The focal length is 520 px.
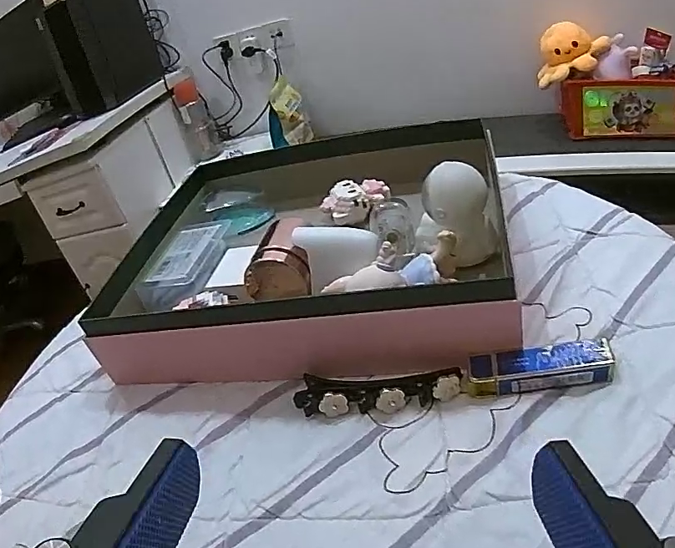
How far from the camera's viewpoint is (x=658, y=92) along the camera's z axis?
40.13 inches

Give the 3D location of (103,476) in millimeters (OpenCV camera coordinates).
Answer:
(-146, 121, 277)

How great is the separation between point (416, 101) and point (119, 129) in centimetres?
83.6

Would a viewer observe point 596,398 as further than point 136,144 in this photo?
No

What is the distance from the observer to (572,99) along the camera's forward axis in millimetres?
1114

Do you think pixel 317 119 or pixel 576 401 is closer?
pixel 576 401

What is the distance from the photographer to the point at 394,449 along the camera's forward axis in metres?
0.248

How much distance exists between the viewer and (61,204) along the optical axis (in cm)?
125.1

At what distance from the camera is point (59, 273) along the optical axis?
86.45 inches

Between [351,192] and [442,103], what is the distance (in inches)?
44.26

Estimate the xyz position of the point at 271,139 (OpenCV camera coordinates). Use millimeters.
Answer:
(-186, -376, 1396)

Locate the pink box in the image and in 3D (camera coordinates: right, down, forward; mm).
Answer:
(307, 339), at (-17, 37, 287)

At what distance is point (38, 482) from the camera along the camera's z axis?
282 millimetres

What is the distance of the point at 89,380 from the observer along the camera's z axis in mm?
358

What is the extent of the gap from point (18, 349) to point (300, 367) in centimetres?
202.0

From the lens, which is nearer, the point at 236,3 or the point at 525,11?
the point at 525,11

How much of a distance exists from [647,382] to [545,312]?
0.079 meters

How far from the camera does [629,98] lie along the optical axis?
3.470ft
